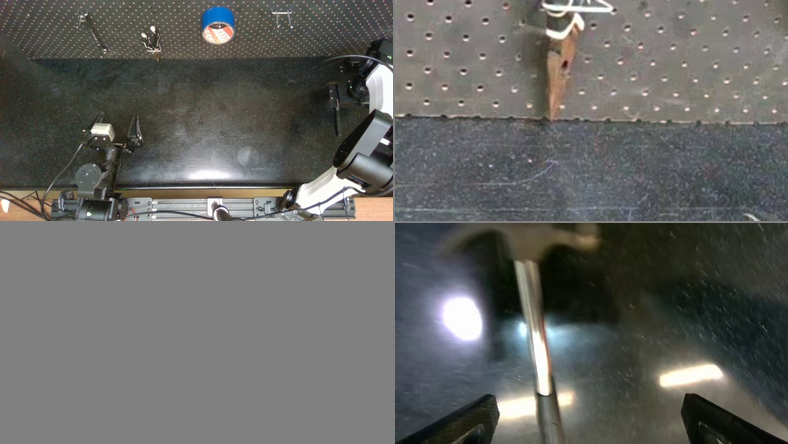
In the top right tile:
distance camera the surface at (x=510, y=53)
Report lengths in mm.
Estimated at 347 mm.

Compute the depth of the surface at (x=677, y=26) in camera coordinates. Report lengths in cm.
Around 37.5 cm.

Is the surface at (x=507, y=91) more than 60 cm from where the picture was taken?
No

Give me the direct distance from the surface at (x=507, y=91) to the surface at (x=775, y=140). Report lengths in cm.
roughly 21.9 cm

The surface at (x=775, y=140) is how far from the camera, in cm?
About 43.2 cm from the camera.

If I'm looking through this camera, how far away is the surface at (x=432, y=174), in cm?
30.9 cm.

